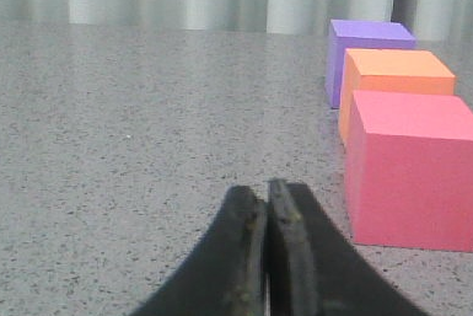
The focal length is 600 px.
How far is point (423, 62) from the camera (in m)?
0.396
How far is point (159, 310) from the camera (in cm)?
7.3
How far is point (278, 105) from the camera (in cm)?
48.4
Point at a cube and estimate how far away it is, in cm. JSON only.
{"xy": [418, 150], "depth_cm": 28.3}
